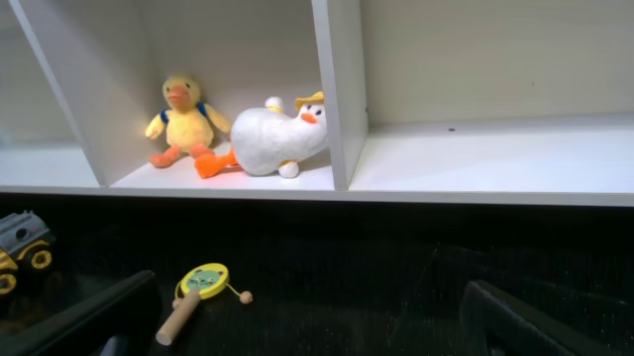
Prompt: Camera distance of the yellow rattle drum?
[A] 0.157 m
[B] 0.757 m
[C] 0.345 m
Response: C

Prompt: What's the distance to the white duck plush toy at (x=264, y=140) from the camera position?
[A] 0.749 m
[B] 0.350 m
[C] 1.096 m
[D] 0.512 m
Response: B

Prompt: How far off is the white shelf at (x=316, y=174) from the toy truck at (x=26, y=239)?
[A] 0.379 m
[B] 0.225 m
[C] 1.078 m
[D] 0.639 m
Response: A

